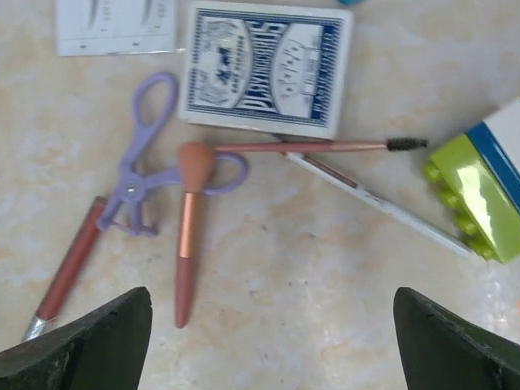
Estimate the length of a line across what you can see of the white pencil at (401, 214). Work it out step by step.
Real size: about 11.4 cm
Opposite edges: (288, 152), (470, 253)
Size in pixels = sqrt((470 - 288)^2 + (253 - 152)^2) = 208 px
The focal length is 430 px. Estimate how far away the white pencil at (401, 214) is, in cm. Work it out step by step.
Depth = focal length * real size / size in pixels = 430 * 11.4 / 208 = 23.6 cm
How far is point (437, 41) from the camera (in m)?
0.231
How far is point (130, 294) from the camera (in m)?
0.128
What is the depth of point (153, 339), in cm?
28.7
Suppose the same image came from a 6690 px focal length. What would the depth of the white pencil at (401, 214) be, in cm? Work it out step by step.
Depth = focal length * real size / size in pixels = 6690 * 11.4 / 208 = 366.7 cm
